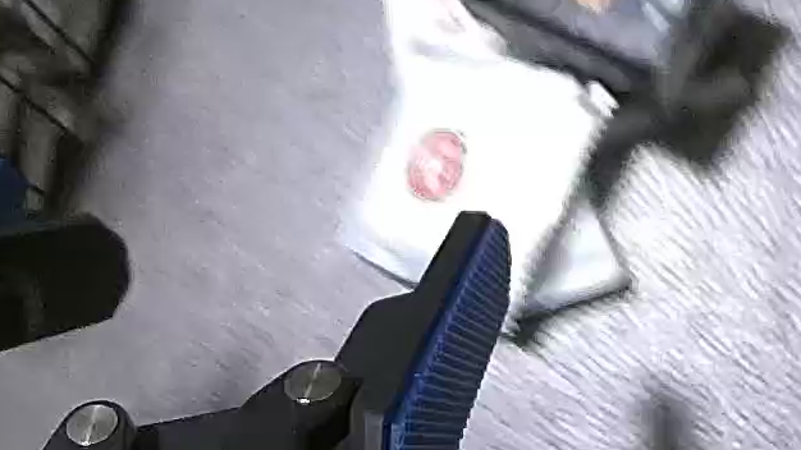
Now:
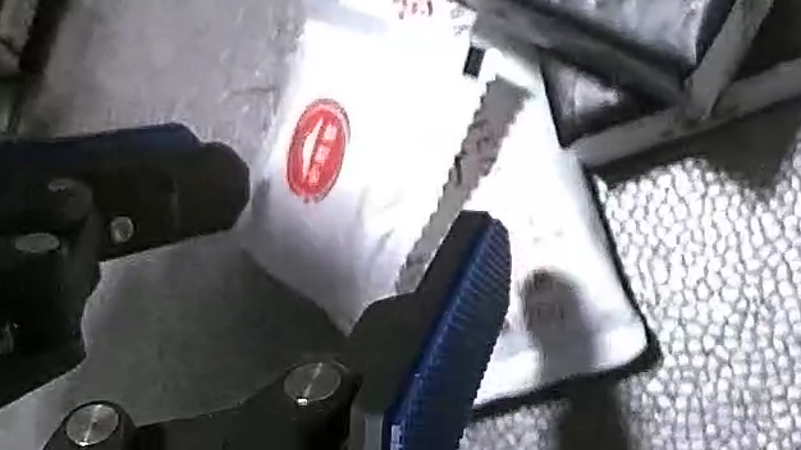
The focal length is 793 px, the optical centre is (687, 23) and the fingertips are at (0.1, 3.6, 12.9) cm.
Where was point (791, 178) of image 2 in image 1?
[728, 157]
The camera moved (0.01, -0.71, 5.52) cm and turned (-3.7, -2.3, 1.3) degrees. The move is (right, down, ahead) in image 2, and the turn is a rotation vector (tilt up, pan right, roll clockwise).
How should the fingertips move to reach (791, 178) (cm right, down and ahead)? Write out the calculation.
In image 1: (728, 157)
Lens distortion: small
With the camera's turn undone = (728, 157) rotated by (3.7, 2.3, -1.3) degrees = (762, 104)
Disparity in y = 104 - 178 = -74 px
Pixels from centre = 104 - 23 = 81 px
Depth = (focal length · move down - pixels from centre · move ahead) / disparity = (793 · (-0.71) - 81 · 5.52) / (-74) = (-563.03 - 447.12) / (-74) = -1010.15 / (-74) = 13.7 cm
Right of the camera = (x - centre x) · depth / focal length = (791 - 687) · 13.7 / 793 = 1.8 cm
Down from the camera = (y - centre y) · depth / focal length = (178 - 23) · 13.7 / 793 = 2.7 cm
From the fingertips = (right, down, depth) - fingertips = (1.8, 2.7, 13.7) - (0.1, 3.6, 12.9) = (1.7, -0.9, 0.8) cm
Between the fingers? maybe
